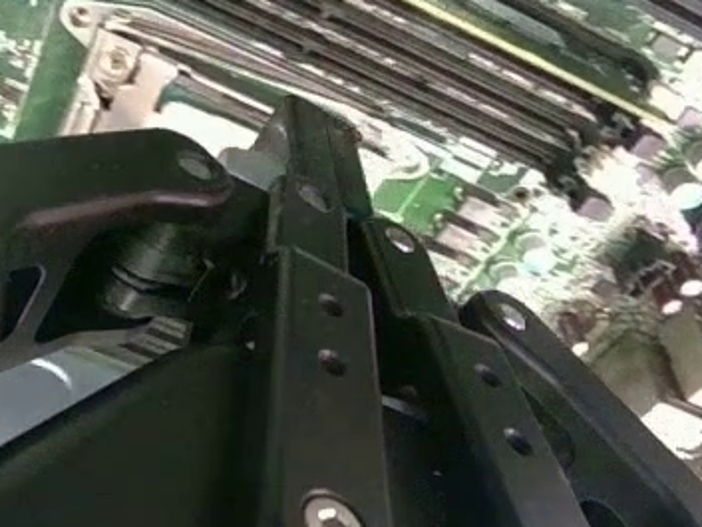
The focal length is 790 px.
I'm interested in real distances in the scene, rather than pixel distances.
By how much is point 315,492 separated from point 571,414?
54 millimetres

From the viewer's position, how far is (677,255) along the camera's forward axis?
23.8cm

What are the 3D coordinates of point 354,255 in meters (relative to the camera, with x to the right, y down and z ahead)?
(0.000, -0.001, 0.127)

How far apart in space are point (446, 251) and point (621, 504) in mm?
129

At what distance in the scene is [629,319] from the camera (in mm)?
257

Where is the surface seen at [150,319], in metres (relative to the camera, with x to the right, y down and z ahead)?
(-0.029, 0.008, 0.112)

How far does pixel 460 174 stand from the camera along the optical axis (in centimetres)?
22.2

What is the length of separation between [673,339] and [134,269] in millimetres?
192

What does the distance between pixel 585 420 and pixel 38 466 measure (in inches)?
2.89

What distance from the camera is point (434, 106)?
0.665ft

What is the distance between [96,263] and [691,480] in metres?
0.083

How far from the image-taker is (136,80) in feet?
0.631

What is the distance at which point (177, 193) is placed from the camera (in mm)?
105

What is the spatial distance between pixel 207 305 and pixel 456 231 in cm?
12.3

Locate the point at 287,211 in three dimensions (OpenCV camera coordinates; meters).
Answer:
(-0.010, -0.008, 0.117)

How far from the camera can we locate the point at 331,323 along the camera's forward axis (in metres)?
0.093

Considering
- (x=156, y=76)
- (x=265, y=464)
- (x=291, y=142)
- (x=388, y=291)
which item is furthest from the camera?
(x=156, y=76)

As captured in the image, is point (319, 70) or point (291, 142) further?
point (319, 70)

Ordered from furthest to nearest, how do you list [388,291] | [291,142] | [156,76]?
[156,76] → [291,142] → [388,291]

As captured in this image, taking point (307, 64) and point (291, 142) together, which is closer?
point (291, 142)

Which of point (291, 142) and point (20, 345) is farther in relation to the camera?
point (291, 142)

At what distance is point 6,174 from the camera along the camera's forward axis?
0.088 meters

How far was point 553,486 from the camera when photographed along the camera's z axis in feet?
0.287
